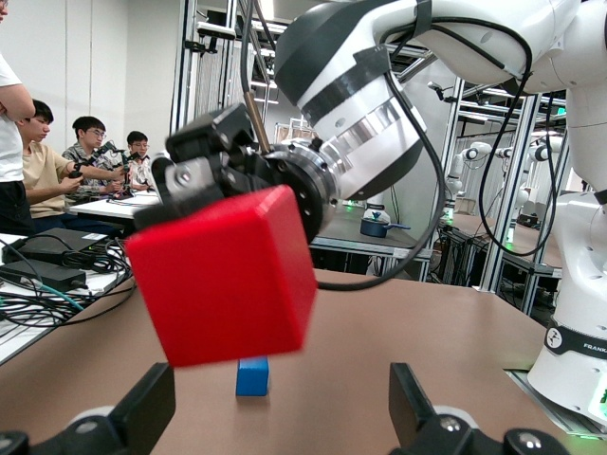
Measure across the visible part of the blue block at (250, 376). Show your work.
Real size: about 5.1 cm
Edge pixels: (237, 376), (268, 376)
Apparent size = 268 - 237 = 31 px
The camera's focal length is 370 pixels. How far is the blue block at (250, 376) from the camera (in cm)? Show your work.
Distance from the camera = focal length * real size / apparent size = 370 * 5.1 / 31 = 60.9 cm
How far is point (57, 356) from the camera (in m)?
0.648
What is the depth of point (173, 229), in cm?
18.8
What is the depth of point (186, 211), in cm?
22.9
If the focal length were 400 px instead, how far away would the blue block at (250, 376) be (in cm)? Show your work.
Distance from the camera = focal length * real size / apparent size = 400 * 5.1 / 31 = 65.8 cm
